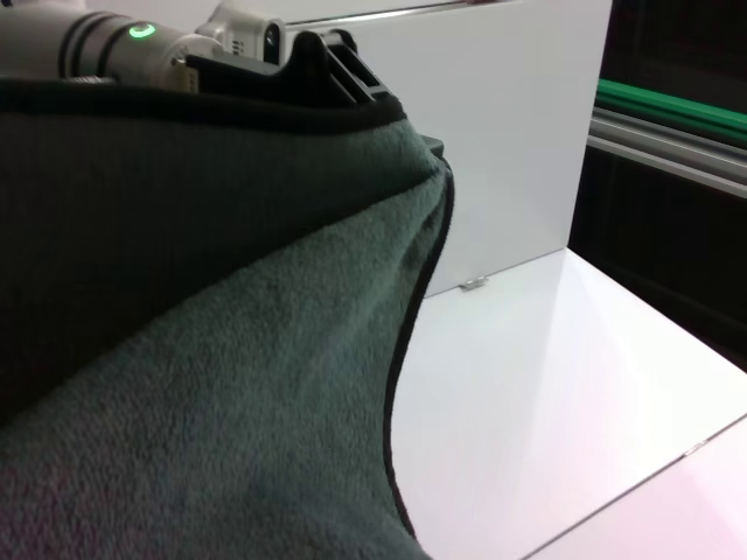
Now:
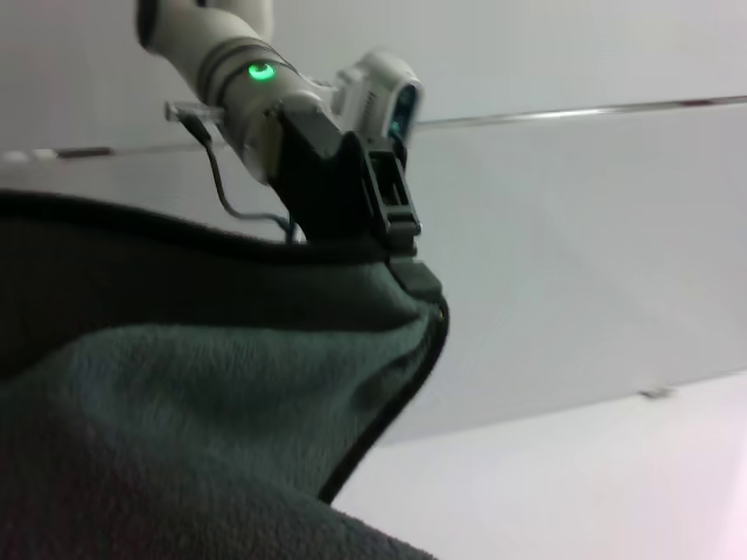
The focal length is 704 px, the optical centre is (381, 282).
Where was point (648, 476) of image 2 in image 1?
[471, 358]
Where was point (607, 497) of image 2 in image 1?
[437, 383]
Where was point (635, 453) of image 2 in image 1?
[459, 340]
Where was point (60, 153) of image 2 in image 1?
out of view
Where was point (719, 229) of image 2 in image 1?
[513, 124]
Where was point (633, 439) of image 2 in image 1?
[456, 328]
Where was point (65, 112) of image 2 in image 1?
out of view
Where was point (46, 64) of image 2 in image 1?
out of view
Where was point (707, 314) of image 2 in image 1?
[511, 205]
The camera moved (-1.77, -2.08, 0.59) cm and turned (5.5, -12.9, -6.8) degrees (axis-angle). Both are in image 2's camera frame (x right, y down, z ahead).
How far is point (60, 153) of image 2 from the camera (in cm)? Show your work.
In image 1: out of view, so can't triangulate
Depth ~ 59.3 cm
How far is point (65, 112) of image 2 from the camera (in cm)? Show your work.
In image 1: out of view, so can't triangulate
Depth ~ 58.1 cm
